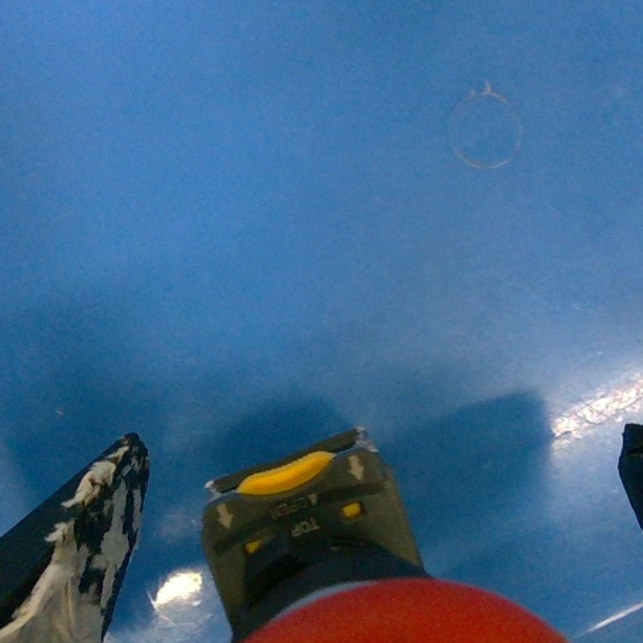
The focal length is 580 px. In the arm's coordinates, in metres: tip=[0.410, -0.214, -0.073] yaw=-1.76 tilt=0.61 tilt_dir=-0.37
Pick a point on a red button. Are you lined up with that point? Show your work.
Red button: at (401, 618)
Going straight down, the gripper lands at: (389, 455)
Offset right in the picture ≈ -0.007 m, ignoring height (the point only appears right of the landing spot because of the viewpoint)
Offset up in the picture ≈ -0.010 m
Picture right, in the arm's axes = (cos(yaw), sin(yaw)) = (cos(-1.76), sin(-1.76)) = (-0.188, -0.982)
Picture up, in the arm's axes = (-sin(yaw), cos(yaw)) = (0.982, -0.188)
Move = offset right × picture right + offset up × picture up = -0.007 × (-0.188, -0.982) + (-0.010) × (0.982, -0.188) = (-0.009, 0.009) m
Goal = tip + move = (0.410, -0.214) + (-0.009, 0.009) = (0.401, -0.205) m
Length of the move = √((-0.009)² + 0.009²) = 0.013 m
Lined up (within 0.02 m)? 0.013 < 0.02, so yes
